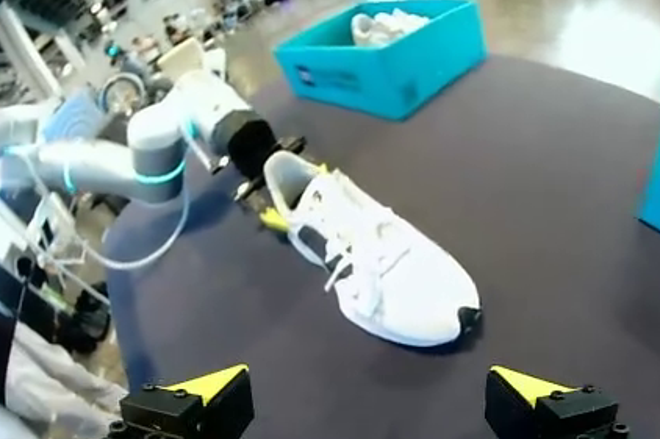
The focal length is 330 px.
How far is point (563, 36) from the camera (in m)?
2.147
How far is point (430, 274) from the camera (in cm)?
28.3
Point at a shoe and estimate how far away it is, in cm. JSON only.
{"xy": [399, 286], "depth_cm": 28.7}
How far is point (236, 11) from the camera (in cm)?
534.8
